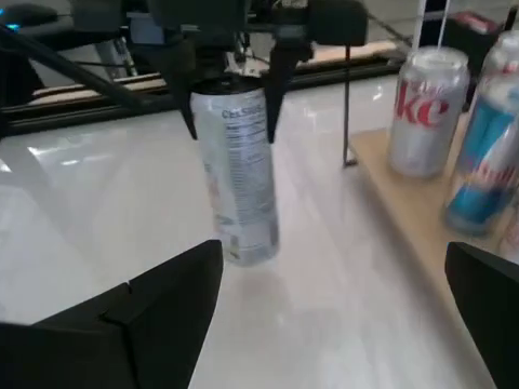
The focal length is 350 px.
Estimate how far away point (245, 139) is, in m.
0.249
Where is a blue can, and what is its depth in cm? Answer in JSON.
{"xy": [494, 151], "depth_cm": 26.0}
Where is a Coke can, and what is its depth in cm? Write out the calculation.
Location: (427, 108)
Edge pixels: (411, 176), (441, 47)
Size in pixels = √((441 − 411)² + (176 − 47)²) = 132 px
Actual size ≈ 13.1 cm
Depth = focal length × actual size / size in pixels = 350 × 13.1 / 132 = 34.7 cm
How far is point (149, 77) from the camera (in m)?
0.699
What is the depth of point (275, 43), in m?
0.246
